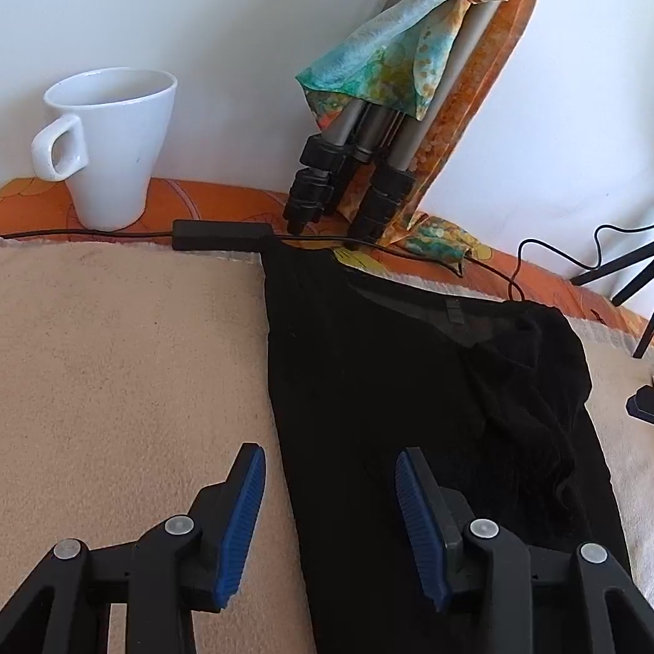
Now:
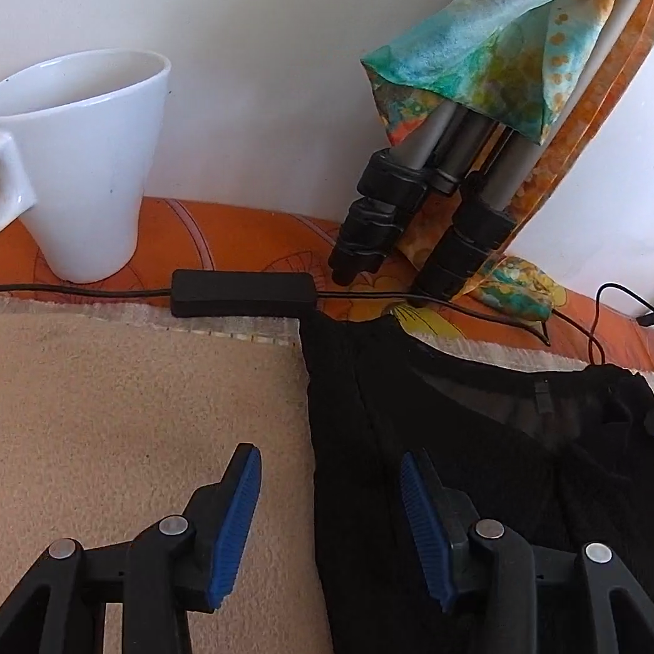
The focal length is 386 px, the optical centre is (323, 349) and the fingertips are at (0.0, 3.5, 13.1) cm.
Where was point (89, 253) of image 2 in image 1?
[113, 208]
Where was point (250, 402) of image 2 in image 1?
[226, 293]
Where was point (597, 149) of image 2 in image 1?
[492, 124]
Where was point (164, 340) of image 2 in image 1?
[167, 260]
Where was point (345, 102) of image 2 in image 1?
[292, 106]
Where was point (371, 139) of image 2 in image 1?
[308, 129]
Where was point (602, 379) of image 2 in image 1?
[518, 309]
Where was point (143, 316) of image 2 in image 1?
[151, 249]
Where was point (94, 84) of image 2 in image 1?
[121, 92]
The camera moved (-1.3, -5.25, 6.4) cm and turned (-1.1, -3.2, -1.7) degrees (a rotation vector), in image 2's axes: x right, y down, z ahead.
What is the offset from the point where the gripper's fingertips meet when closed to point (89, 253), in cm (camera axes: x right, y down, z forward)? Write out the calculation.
Same point in image 1: (113, 208)
Lens distortion: too large to triangulate
Depth: about 13.6 cm
Right of the camera: about -9.8 cm
Down from the camera: about -4.0 cm
From the fingertips = (right, down, depth) - fingertips = (-9.8, -4.0, 13.6) - (0.0, 3.5, 13.1) = (-9.8, -7.5, 0.5) cm
Is that point where the fingertips would close? no
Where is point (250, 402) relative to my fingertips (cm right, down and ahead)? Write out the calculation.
Same point in image 1: (226, 293)
Lens distortion: small
Without the rotation = (226, 293) rotated by (1.1, 3.2, 1.7) degrees = (250, 284)
Shift in y = 284 - 402 = -118 px
Pixels from centre = 284 - 349 = -65 px
Depth = (focal length * move down - pixels from centre * move ahead) / shift = (386 * (-5.25) - (-65) * 6.4) / (-118) = (-2026.5 - (-416)) / (-118) = -1610.5 / (-118) = 13.6 cm
Right of the camera = (x - centre x) * depth / focal length = (250 - 323) * 13.6 / 386 = -2.6 cm
Down from the camera = (y - centre y) * depth / focal length = (402 - 349) * 13.6 / 386 = 1.9 cm
From the fingertips = (right, down, depth) - fingertips = (-2.6, 1.9, 13.6) - (0.0, 3.5, 13.1) = (-2.6, -1.6, 0.5) cm
Is that point where the fingertips would close? maybe
